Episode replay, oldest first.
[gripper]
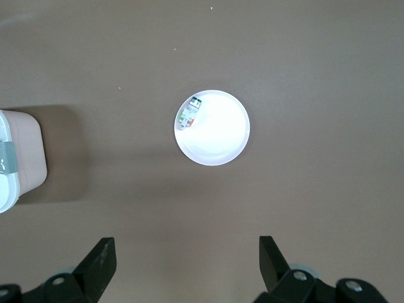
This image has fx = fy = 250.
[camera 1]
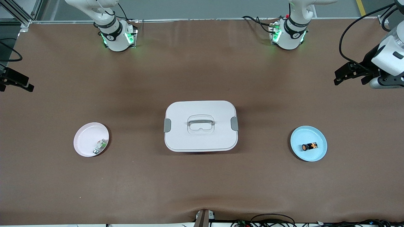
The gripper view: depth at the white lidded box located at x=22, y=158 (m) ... 0.538
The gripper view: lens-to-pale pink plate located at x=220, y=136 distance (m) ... 0.614
